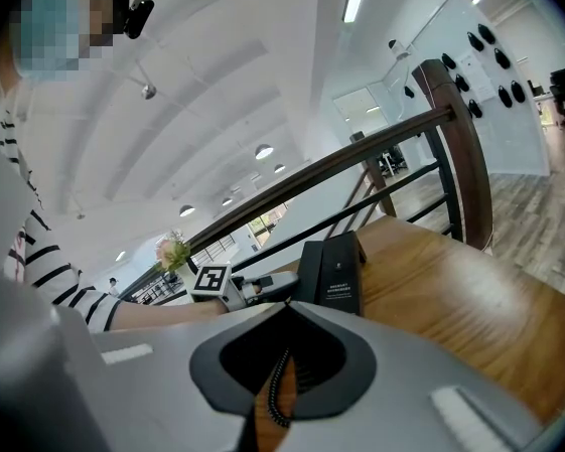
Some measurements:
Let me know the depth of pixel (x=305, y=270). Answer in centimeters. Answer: 31 centimeters
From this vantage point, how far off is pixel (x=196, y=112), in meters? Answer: 2.93 meters
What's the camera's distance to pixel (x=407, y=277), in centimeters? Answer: 25 centimeters
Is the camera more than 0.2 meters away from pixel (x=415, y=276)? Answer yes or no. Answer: Yes
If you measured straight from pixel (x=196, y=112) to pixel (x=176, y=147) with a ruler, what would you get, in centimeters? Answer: 128 centimeters
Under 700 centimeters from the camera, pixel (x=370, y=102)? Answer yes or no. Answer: Yes
